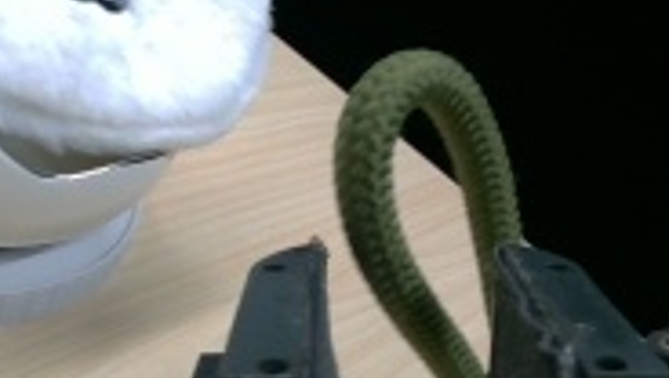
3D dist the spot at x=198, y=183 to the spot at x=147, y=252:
6.9 centimetres
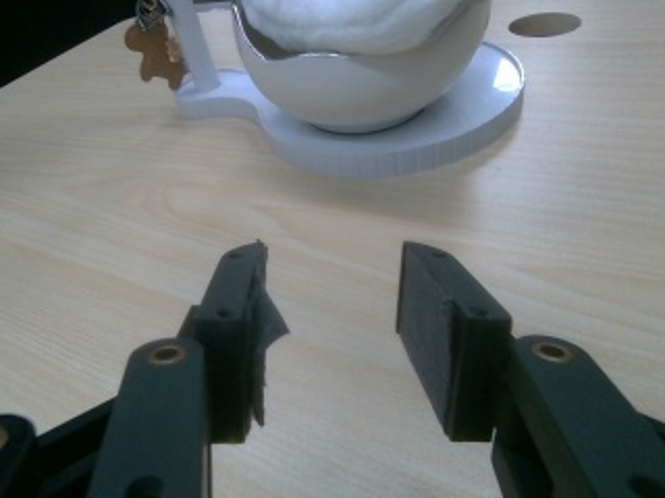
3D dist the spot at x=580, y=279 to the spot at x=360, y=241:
9.0 centimetres
